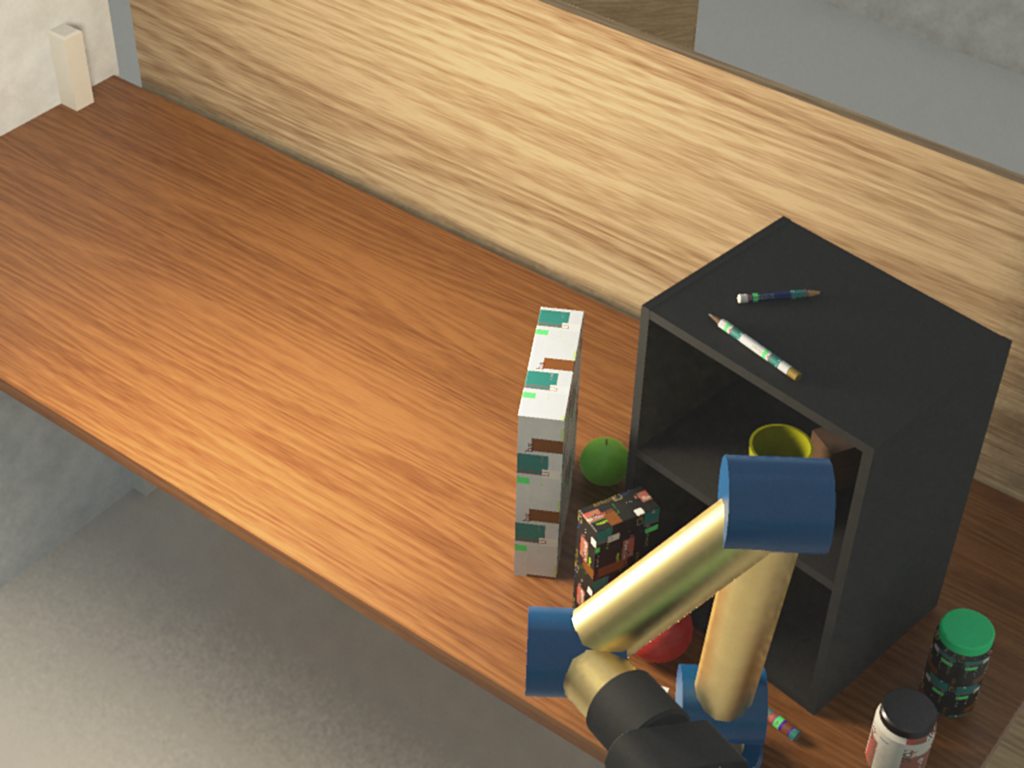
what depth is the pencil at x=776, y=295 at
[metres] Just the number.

1.8

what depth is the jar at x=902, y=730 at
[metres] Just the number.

1.8

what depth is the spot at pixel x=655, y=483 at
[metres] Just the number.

2.0

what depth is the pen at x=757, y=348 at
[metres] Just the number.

1.7

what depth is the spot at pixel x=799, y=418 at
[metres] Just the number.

2.0

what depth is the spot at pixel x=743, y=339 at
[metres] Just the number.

1.8

